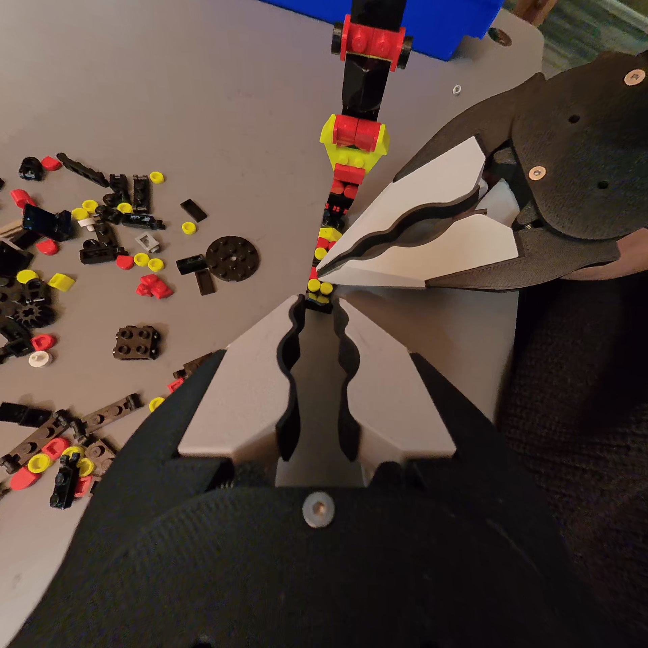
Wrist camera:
Depth of the spot at <618, 47> minus depth of the spot at <28, 609>, in millimeters? Tell me briefly. -> Roughly 2157 millimetres.
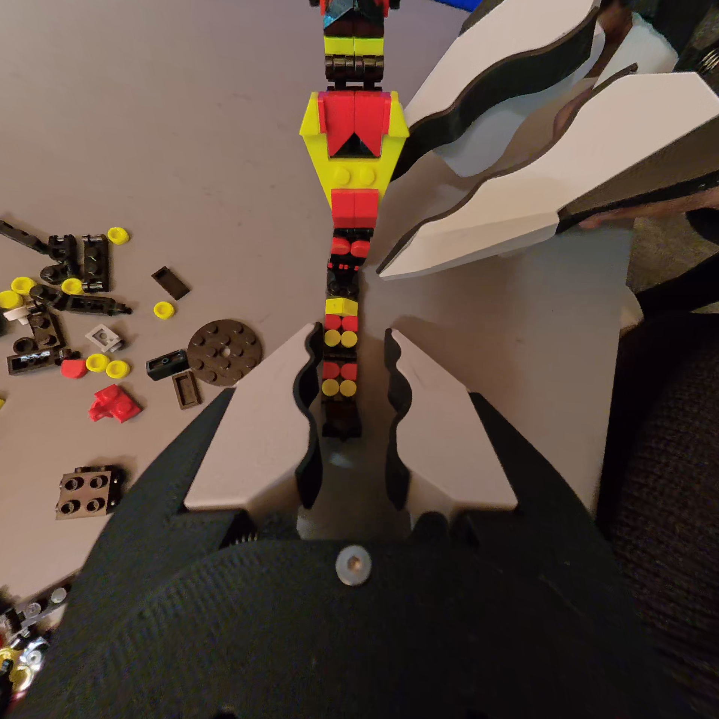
Depth of the spot at <542, 116> minus depth of the spot at <337, 54>, in millimeters? Tell me briefly. -> Roughly 141 millimetres.
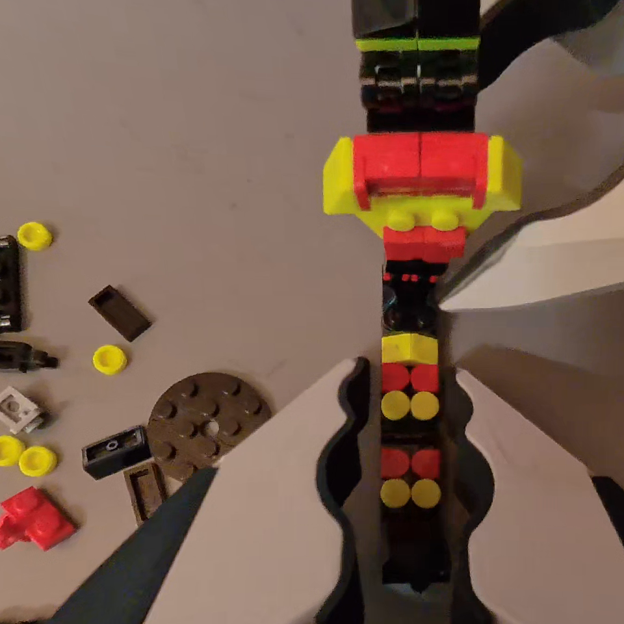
Depth of the spot at <361, 491> minus depth of the spot at <532, 480>, in millimeters? Tell me briefly. -> Roughly 57 millimetres.
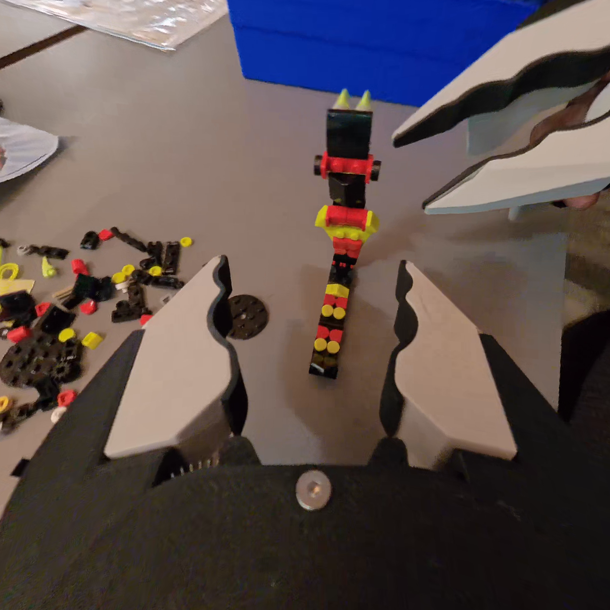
Depth of the spot at <590, 299> minus depth of the spot at <434, 321>, in millimeters? Tell me briefly. -> Roughly 956 millimetres.
